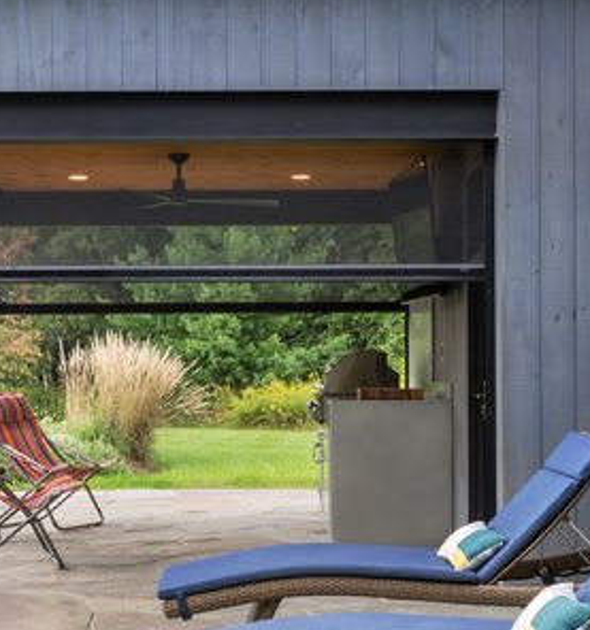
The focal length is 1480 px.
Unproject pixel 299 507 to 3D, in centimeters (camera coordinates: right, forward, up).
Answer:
(3, 1043, -135)

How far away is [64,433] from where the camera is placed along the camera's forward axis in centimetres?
1271

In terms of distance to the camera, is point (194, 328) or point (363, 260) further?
point (194, 328)

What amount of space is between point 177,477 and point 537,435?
643 cm

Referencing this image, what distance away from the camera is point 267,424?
16264 mm

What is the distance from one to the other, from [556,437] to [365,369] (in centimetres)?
209

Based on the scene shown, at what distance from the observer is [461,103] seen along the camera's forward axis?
7.15 meters

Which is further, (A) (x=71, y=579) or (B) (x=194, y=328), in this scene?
(B) (x=194, y=328)

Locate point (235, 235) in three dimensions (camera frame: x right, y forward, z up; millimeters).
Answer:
(-291, 7212, 388)

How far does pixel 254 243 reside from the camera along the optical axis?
7205 mm

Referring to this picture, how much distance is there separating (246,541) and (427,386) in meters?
1.41

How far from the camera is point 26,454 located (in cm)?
887

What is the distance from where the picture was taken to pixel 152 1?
6882mm

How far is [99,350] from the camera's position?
12.9 metres

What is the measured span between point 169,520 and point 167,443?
4.43 meters

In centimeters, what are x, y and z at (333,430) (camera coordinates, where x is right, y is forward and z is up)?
(20, 794, -62)

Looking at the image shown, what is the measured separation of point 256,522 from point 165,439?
181 inches

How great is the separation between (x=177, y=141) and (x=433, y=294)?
213cm

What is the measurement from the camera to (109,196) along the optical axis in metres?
7.19

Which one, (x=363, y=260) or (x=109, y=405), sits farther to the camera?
(x=109, y=405)

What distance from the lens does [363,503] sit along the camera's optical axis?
7949mm
